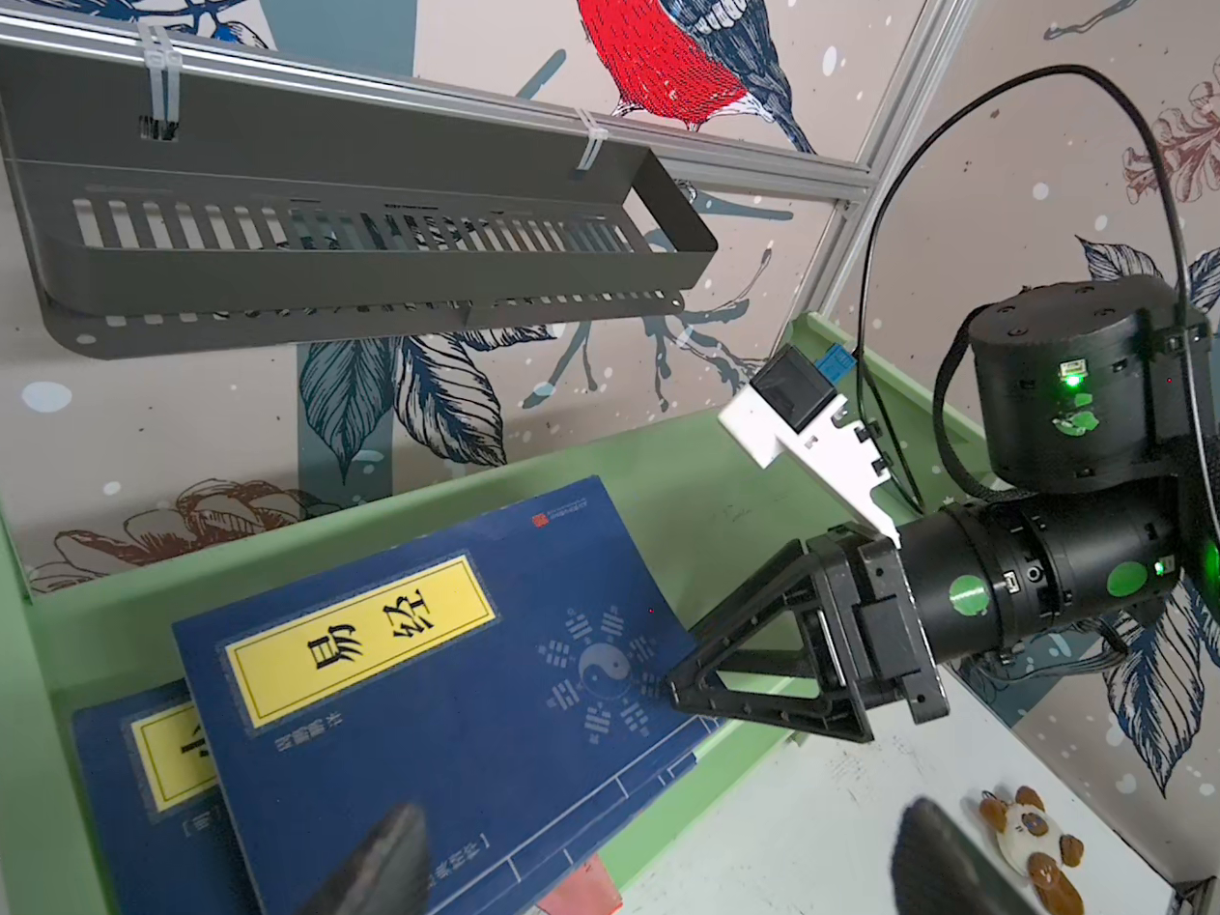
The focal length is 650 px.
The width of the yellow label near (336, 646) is 3.0 cm.
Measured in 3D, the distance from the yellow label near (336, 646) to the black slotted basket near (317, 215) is 27.4 cm.
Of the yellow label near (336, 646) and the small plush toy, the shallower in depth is the yellow label.
